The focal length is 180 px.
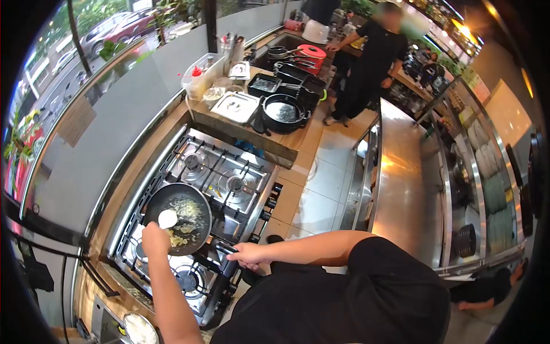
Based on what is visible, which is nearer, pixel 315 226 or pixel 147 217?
pixel 147 217

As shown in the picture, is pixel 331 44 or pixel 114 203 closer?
pixel 114 203

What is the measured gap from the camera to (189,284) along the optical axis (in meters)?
0.520

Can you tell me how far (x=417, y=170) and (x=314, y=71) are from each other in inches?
46.98

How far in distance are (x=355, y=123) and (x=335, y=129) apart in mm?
357

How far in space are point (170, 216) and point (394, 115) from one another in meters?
1.961

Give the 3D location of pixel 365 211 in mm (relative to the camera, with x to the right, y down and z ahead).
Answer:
(683, 273, 1157)

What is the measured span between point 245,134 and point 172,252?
1.985 feet

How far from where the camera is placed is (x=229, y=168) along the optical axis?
0.788 m

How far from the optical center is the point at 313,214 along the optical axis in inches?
60.33

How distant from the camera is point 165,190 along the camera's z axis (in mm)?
629

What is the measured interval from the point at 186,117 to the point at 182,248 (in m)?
0.629

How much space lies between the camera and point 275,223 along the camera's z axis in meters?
1.470

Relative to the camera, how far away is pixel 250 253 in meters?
0.482

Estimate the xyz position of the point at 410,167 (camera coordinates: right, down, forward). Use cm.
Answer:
(100.6, -4.8, 101.0)

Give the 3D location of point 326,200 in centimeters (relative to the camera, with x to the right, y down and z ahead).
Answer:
(51.1, 24.9, 163.7)

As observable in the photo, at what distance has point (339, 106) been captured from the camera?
220.3 cm

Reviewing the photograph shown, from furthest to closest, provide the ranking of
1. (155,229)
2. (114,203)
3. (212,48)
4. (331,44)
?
(331,44), (212,48), (114,203), (155,229)

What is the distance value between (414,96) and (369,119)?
3.403 ft

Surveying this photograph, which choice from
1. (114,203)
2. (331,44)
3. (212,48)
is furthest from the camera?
(331,44)

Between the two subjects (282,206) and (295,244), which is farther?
(282,206)

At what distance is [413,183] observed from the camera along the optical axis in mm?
1000

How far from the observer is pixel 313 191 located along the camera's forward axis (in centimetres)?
166.9
